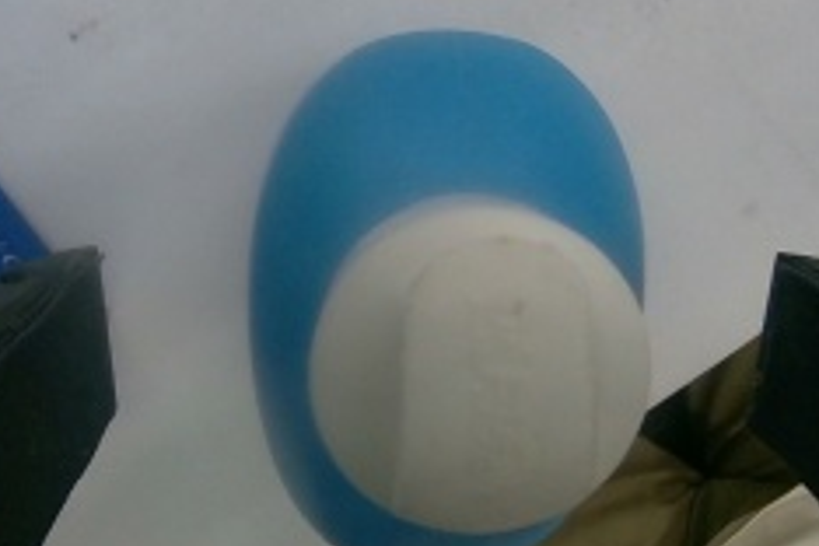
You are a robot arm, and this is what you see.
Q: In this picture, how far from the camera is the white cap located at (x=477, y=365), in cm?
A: 6.5cm
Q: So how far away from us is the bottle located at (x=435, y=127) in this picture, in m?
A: 0.087m
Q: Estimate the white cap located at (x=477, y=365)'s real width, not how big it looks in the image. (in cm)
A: 2.8cm
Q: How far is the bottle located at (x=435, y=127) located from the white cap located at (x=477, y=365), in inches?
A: 1.3in
